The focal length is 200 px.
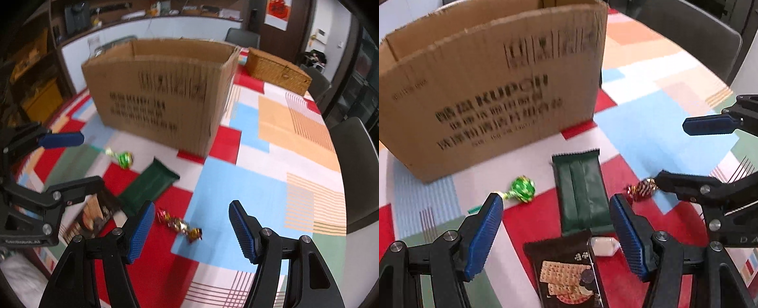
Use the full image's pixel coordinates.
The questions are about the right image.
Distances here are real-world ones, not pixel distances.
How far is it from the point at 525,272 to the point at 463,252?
0.389 feet

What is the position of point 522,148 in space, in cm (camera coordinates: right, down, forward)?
(-5.5, -0.6, 23.4)

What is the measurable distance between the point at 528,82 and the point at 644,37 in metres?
0.413

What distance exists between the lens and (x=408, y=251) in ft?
0.192

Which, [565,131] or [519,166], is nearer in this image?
[519,166]

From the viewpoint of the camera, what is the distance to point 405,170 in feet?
0.686

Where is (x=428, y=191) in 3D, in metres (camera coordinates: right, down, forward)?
(-0.169, 0.048, 0.197)

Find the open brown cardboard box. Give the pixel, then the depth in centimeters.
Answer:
(493, 93), 15.2 centimeters

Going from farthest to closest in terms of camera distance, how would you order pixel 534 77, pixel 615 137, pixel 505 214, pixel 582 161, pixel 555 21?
pixel 615 137
pixel 582 161
pixel 505 214
pixel 534 77
pixel 555 21

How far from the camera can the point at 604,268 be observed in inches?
6.51

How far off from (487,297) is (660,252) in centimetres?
16.7

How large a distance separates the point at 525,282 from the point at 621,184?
0.464 feet

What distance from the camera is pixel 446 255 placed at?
0.196ft

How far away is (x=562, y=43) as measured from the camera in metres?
0.143

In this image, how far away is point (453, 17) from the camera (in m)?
0.178

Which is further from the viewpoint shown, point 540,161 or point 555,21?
point 540,161

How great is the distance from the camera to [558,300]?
0.137 m

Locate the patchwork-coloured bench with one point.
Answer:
[640,126]

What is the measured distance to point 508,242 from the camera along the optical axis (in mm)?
176
